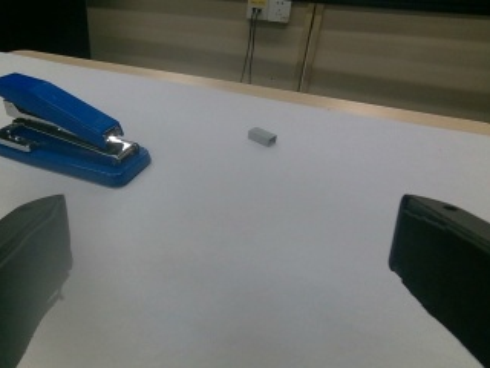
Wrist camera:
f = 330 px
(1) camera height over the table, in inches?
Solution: Approx. 5.8 in
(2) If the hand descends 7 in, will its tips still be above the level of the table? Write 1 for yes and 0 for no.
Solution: 0
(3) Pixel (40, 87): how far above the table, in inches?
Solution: Approx. 2.2 in
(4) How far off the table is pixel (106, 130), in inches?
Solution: Approx. 1.3 in
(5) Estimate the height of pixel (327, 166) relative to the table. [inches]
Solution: Approx. 0.0 in
